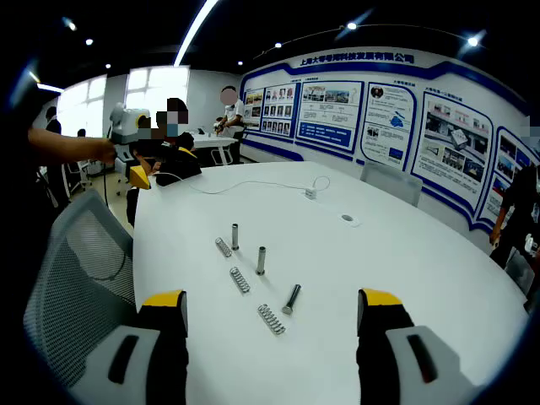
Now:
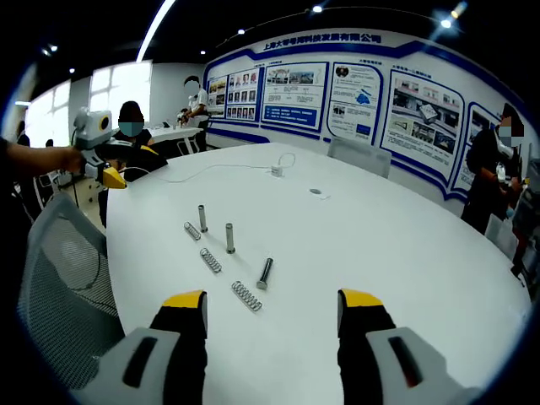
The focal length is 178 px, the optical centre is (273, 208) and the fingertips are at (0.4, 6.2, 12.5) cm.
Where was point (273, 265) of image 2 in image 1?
[300, 291]
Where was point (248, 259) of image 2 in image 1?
[276, 283]
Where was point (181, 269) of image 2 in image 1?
[209, 284]
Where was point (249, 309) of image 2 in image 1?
[272, 332]
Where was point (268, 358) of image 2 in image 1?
[284, 379]
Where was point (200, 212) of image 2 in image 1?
[233, 230]
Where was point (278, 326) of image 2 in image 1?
[298, 350]
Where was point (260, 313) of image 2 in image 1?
[283, 337]
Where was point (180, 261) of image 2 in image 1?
[208, 277]
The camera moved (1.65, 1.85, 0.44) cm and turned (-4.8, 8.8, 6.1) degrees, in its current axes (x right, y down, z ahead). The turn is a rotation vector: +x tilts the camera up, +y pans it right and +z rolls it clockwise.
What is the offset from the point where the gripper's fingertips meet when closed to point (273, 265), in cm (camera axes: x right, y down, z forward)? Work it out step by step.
In image 1: (300, 291)
Lens distortion: small
Corrected for the turn = (300, 291) rotated by (4.8, -8.8, -6.1) degrees = (280, 271)
Shift in x = 280 − 273 = 7 px, too small to triangulate
Depth ≈ 28.9 cm
Right of the camera ≈ 0.1 cm
Down from the camera ≈ 9.6 cm
Offset = (right, down, depth) − fingertips = (0.1, 9.6, 28.9) − (0.4, 6.2, 12.5) = (-0.3, 3.4, 16.4) cm
Between the fingers? no
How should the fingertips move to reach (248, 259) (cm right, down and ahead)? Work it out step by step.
In image 1: (276, 283)
Lens distortion: small
Corrected for the turn = (276, 283) rotated by (4.8, -8.8, -6.1) degrees = (256, 267)
Shift in x = 256 − 248 = 8 px, too small to triangulate
Depth ≈ 29.5 cm
Right of the camera ≈ -4.2 cm
Down from the camera ≈ 8.8 cm
Offset = (right, down, depth) − fingertips = (-4.2, 8.8, 29.5) − (0.4, 6.2, 12.5) = (-4.6, 2.6, 17.0) cm
Between the fingers? no
